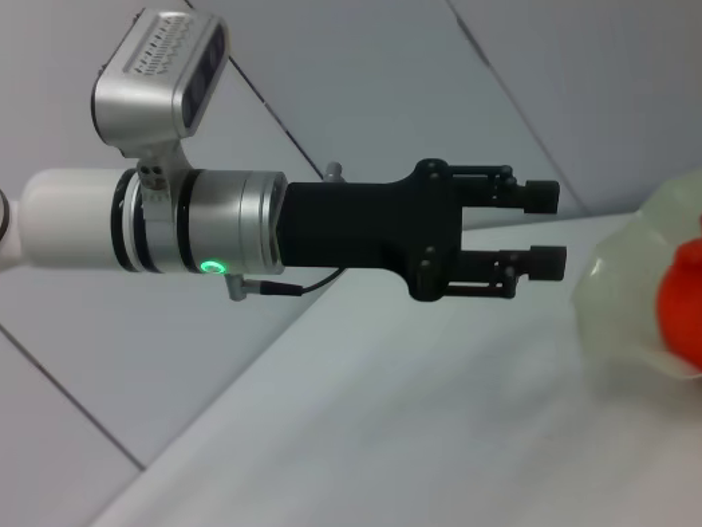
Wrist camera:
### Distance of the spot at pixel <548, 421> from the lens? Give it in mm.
520 millimeters.

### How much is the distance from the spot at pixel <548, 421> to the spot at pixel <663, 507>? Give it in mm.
120 millimeters.

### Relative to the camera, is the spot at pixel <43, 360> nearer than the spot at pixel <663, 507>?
No.

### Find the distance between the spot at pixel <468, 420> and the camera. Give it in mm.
582 millimeters.

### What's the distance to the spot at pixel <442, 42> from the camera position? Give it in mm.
706 millimeters.

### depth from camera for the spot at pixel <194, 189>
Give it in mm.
428 millimeters.

